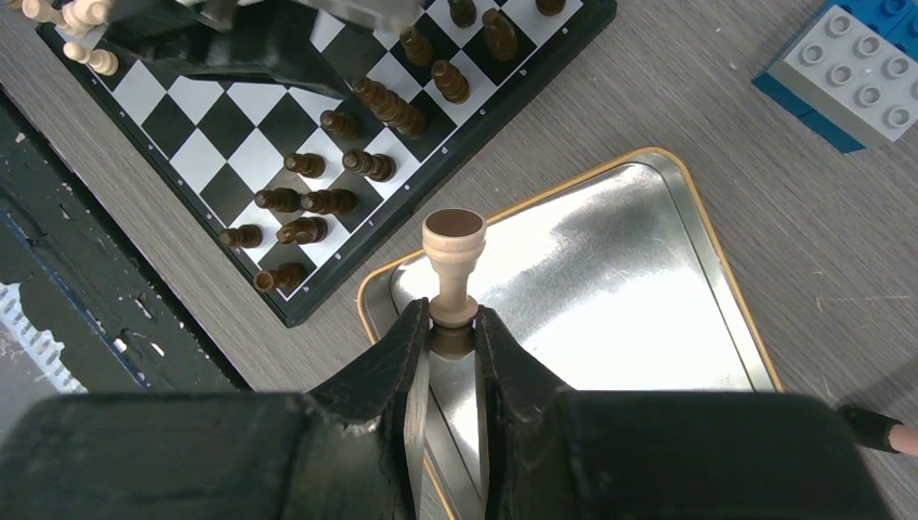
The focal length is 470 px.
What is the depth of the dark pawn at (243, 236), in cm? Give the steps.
True size: about 2.7 cm
Edges: (220, 236), (262, 236)
Size in pixels = 262 - 220 = 42 px
Depth = focal length * true size / size in pixels = 470 * 2.7 / 42 = 30.2 cm
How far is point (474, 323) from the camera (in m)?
0.14
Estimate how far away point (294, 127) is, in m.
0.30
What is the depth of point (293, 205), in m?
0.30
